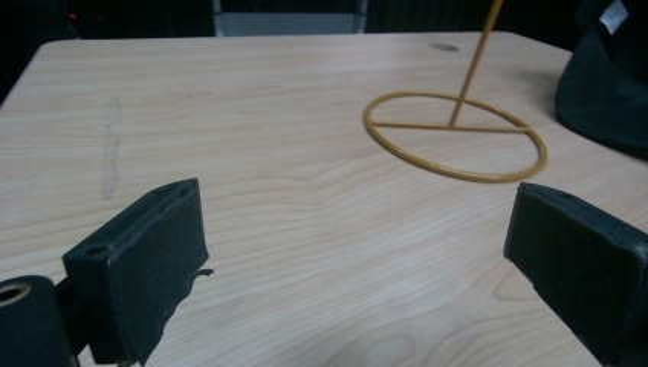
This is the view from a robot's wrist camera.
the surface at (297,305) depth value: 15.0 cm
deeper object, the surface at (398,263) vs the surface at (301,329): the surface at (398,263)
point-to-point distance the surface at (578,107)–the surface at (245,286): 35.4 cm
